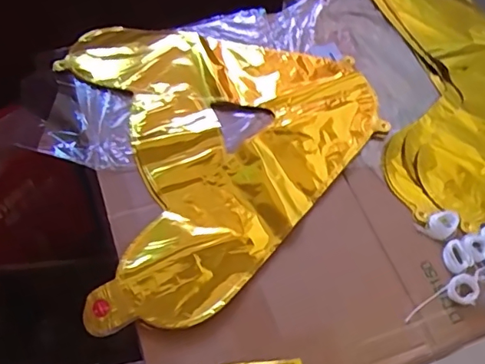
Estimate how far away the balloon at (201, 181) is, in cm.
56.2
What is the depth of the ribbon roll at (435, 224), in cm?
52.4
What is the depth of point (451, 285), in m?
0.484
